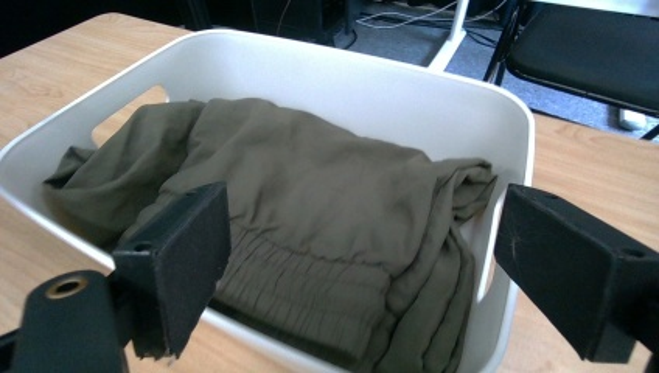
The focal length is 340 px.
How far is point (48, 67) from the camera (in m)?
0.45
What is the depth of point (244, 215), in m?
0.23
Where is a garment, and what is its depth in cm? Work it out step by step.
Position in the image: (348, 277)
Edge pixels: (65, 168), (473, 280)
Size in the image = sqrt((473 - 65)^2 + (280 - 168)^2) = 423 px
True size: about 25.5 cm
Distance = focal length * true size / size in the image = 340 * 25.5 / 423 = 20.5 cm
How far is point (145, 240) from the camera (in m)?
0.07
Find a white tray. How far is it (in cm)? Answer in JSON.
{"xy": [440, 112], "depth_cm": 24.3}
